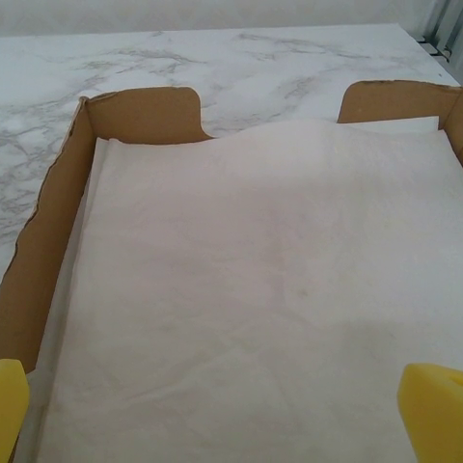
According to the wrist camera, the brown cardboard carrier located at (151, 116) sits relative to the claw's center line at forty-four millimetres up.
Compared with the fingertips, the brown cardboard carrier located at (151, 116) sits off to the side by thirty-four millimetres to the left.
